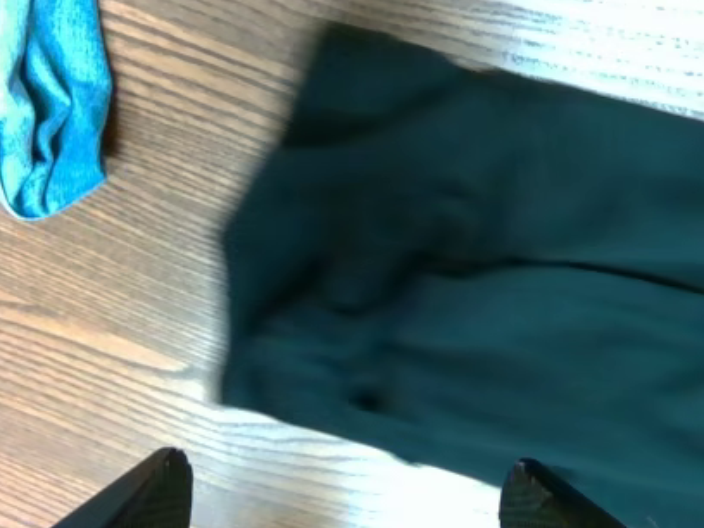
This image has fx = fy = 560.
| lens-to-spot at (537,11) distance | 20.6 centimetres |
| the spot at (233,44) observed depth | 22.8 centimetres |
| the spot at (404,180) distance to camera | 23.9 centimetres |
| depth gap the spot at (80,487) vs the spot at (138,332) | 5.6 centimetres |
